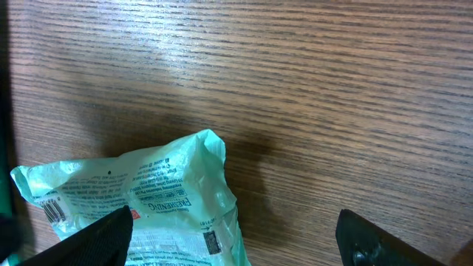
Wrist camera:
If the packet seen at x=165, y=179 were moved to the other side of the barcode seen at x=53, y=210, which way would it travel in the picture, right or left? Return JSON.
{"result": "left"}

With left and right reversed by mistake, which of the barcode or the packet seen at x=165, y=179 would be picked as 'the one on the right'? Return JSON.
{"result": "the barcode"}

